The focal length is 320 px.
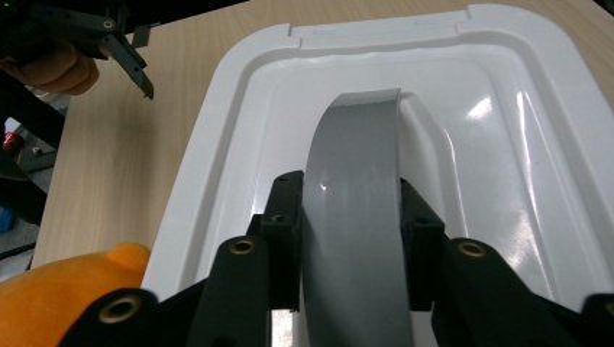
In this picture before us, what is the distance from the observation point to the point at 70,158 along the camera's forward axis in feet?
1.082

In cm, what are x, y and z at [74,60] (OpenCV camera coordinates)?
(-17.8, -8.7, 23.9)

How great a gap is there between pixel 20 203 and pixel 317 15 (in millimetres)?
495

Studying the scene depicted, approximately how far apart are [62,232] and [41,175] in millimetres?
1245

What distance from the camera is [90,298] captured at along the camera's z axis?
16.5 cm

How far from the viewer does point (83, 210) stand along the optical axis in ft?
0.966

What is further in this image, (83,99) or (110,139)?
(83,99)

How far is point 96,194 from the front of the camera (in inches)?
11.88

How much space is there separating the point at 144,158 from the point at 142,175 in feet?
0.069

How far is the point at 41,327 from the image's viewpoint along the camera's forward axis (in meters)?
0.149

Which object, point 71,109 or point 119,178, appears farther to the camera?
point 71,109

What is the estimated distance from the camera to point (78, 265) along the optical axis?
0.181 metres

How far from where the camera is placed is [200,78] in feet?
1.197

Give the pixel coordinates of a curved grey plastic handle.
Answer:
[354, 217]

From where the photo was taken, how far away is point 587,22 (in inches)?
12.84

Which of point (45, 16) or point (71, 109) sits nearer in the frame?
point (45, 16)

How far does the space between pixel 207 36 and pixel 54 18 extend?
22.0 cm

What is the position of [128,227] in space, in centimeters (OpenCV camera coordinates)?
(-15.9, 4.9, 27.9)
